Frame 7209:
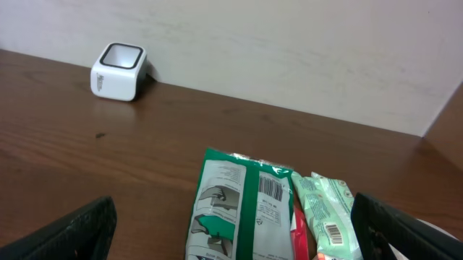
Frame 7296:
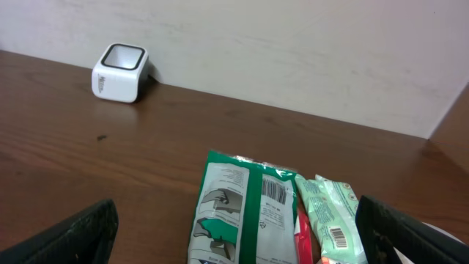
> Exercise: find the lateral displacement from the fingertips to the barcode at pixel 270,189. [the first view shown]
2 inches to the right
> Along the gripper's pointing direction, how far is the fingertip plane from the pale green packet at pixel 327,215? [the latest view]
about 6 inches
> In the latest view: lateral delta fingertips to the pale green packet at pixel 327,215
5 inches to the right
